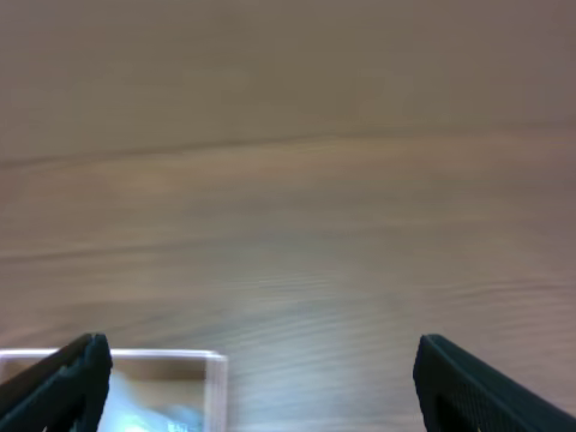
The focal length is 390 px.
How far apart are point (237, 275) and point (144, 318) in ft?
0.37

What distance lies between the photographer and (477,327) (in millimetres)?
433

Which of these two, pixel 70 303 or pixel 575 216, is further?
pixel 575 216

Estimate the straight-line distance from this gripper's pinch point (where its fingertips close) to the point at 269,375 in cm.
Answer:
32.5

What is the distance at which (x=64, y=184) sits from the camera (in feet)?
1.69

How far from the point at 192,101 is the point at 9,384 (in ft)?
1.56

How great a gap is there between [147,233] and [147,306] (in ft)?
0.32

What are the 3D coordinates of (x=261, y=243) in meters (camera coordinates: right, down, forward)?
(-0.034, 0.033, 0.478)

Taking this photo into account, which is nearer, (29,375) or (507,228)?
(29,375)

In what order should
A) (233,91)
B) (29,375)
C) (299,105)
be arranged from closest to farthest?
(29,375), (233,91), (299,105)

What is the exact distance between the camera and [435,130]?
0.60 meters

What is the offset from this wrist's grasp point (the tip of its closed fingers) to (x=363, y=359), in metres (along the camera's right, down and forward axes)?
(0.084, 0.113, 0.313)

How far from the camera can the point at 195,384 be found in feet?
1.25

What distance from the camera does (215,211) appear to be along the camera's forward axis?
0.50 metres

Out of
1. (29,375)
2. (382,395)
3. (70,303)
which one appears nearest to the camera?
(29,375)

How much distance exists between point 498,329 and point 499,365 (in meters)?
0.04

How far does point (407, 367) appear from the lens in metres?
0.41

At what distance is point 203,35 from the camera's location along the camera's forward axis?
42.5cm

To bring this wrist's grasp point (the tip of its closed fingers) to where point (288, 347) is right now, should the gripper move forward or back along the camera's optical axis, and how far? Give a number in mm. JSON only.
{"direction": "forward", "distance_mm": 315}

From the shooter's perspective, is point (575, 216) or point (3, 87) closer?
point (3, 87)

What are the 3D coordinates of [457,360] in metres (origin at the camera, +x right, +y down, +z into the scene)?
(0.033, 0.029, 0.079)

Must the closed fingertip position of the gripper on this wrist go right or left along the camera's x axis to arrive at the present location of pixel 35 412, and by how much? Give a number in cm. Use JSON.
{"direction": "left", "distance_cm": 3.5}

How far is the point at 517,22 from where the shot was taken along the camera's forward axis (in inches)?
18.75

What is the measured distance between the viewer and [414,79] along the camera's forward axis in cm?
52.4

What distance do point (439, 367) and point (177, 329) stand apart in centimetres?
37.4

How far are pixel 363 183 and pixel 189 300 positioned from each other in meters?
0.28

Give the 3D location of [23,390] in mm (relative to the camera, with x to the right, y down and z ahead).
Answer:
(-45, 30, 62)
